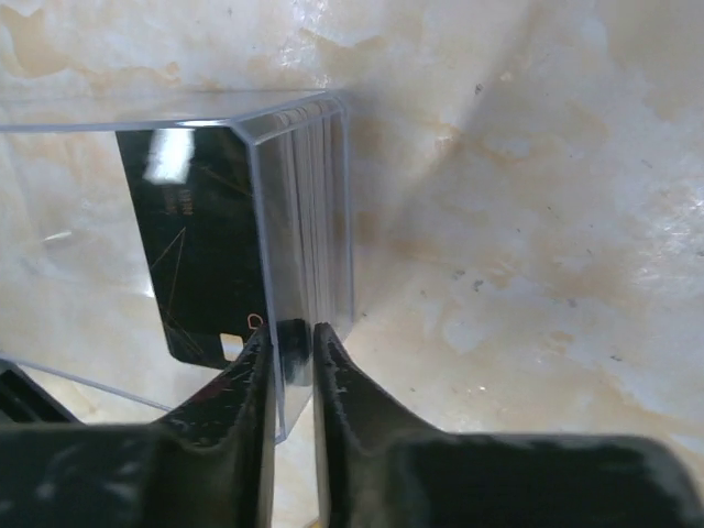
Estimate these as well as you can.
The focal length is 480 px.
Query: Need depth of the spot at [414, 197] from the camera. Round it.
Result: The spot at [414, 197] sits about 16 centimeters away.
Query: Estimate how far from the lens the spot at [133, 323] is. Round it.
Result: That's 25 centimeters.
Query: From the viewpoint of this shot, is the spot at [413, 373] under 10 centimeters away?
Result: no
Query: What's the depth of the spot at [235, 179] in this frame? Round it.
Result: I'd say 13 centimeters.
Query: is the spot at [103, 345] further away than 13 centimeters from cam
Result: yes
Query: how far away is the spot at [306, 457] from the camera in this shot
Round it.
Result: Looks like 23 centimeters.
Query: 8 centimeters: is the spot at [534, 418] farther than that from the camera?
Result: yes
